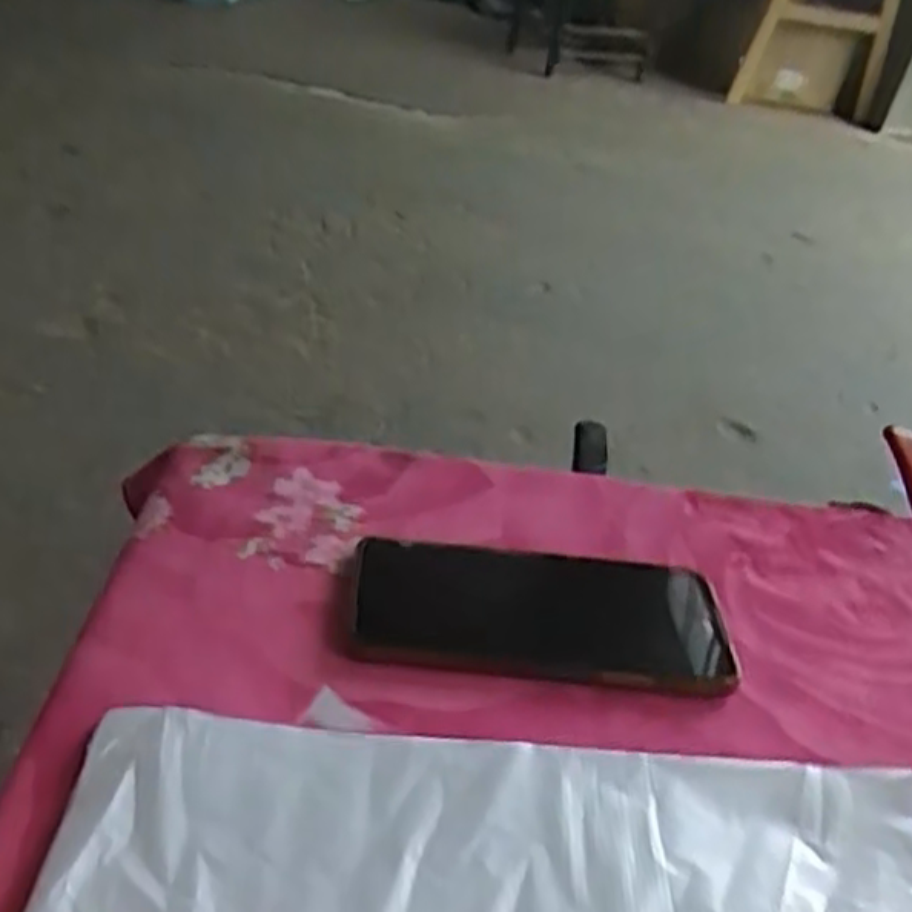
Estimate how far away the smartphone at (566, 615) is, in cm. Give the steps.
Edge pixels: (344, 597), (728, 636)
True span across the view: about 17.2 cm
Span in pixels = sqrt((728 - 344)^2 + (636 - 597)^2) = 386 px
Focal length: about 1020 px
Depth = focal length * true span / span in pixels = 1020 * 17.2 / 386 = 45.5 cm
